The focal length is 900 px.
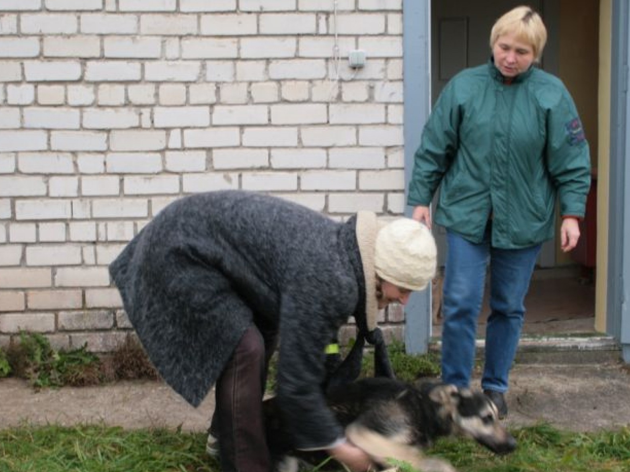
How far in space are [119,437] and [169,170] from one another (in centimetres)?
205

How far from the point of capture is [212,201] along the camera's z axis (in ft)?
11.1

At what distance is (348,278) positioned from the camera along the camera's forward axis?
10.2 feet

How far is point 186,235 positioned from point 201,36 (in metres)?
2.77

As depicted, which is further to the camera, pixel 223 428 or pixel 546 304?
pixel 546 304

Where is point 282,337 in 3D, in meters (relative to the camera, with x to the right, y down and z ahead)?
(-0.11, 0.35, 3.14)

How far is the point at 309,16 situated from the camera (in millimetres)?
5776

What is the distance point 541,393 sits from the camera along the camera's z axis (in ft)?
17.8

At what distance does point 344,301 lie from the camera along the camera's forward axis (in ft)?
10.2

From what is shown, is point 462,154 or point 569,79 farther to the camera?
point 569,79

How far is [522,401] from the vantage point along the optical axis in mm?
5220

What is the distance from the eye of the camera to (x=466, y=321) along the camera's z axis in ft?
15.2

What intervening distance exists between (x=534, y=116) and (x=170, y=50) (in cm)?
247

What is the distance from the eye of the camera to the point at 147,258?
3.39m

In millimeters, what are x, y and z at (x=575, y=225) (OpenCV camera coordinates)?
(1318, -53, 4569)

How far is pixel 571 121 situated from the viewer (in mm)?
4497

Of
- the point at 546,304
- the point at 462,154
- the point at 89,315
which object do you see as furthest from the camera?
the point at 546,304

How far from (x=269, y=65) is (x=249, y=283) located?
2776 millimetres

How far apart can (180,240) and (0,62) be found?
309cm

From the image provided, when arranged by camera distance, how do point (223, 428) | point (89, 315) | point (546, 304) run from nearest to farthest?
1. point (223, 428)
2. point (89, 315)
3. point (546, 304)

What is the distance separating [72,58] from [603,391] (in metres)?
3.92

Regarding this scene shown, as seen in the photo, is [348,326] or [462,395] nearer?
[462,395]

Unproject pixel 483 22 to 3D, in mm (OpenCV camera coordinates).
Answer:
(1595, -2026, 8566)
